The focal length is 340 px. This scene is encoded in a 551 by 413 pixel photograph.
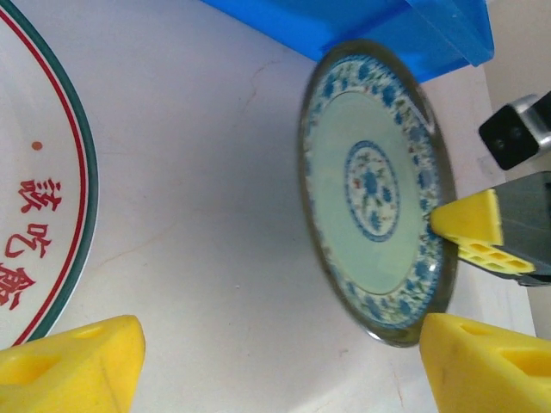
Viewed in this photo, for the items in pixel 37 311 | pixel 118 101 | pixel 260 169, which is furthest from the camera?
pixel 260 169

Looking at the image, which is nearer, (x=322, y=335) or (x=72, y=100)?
(x=72, y=100)

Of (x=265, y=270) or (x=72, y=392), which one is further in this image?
(x=265, y=270)

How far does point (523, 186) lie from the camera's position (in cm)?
19.5

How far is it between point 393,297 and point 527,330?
50.8 centimetres

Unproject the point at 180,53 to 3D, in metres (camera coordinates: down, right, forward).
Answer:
(-0.084, -0.053, 0.185)

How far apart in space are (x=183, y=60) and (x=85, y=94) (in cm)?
5.9

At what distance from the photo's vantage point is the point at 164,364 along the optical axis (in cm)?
15.2

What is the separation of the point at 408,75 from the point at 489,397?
0.173 metres

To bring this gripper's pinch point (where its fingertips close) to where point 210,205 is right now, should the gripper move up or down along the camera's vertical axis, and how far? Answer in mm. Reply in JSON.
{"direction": "up", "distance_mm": 35}

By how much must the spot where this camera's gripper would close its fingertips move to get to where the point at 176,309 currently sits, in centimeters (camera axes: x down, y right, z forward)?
(1.4, -4.9, 6.7)

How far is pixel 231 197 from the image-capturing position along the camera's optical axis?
192 mm

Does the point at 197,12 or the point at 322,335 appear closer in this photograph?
the point at 197,12

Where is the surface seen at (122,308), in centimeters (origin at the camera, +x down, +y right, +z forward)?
(4.4, -6.6, 14.4)

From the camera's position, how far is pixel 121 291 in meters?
0.145

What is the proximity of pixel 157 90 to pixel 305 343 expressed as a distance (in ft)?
0.556

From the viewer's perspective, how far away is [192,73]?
0.618 ft

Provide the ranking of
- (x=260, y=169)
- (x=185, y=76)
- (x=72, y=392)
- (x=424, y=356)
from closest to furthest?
(x=72, y=392) → (x=424, y=356) → (x=185, y=76) → (x=260, y=169)

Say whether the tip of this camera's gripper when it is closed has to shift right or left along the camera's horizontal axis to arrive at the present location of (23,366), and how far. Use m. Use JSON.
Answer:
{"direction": "left", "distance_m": 0.055}

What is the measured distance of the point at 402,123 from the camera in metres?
0.206

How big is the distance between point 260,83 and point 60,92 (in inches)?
4.87

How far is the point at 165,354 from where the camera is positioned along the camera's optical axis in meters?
0.153

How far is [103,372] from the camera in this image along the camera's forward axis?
0.075 m

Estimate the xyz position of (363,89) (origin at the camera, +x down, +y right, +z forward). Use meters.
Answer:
(-0.063, 0.048, 0.183)

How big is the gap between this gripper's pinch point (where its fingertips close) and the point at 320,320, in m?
0.139

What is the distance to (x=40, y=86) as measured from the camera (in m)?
0.128
